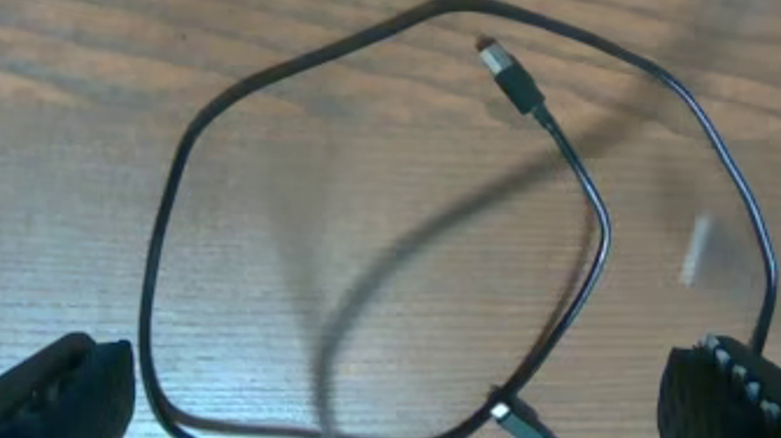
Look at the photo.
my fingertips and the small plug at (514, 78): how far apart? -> 253 mm
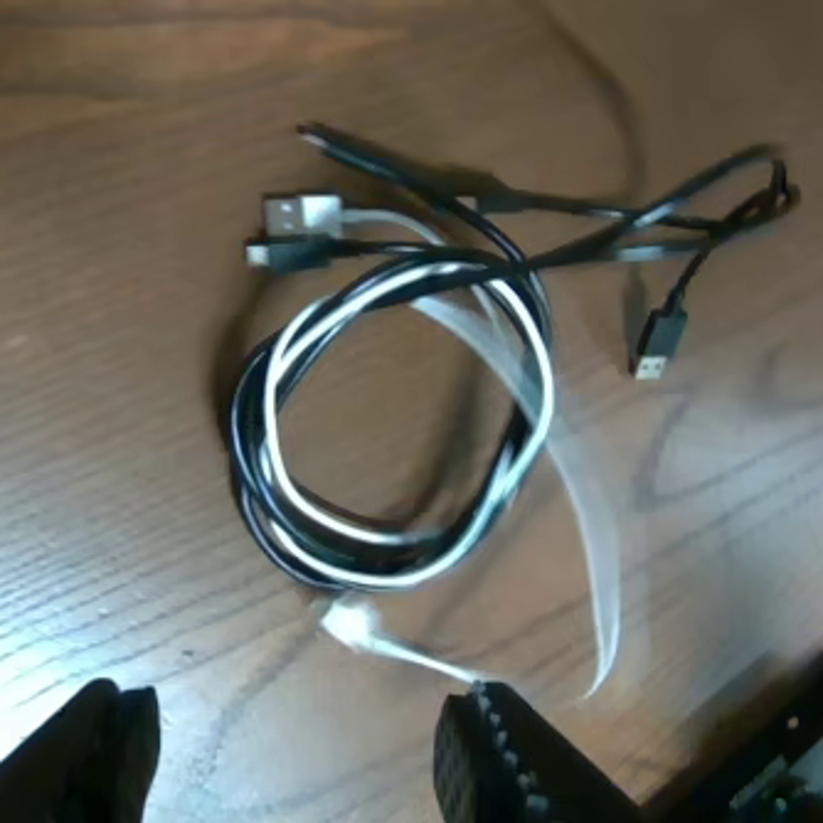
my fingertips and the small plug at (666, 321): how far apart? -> 291 mm
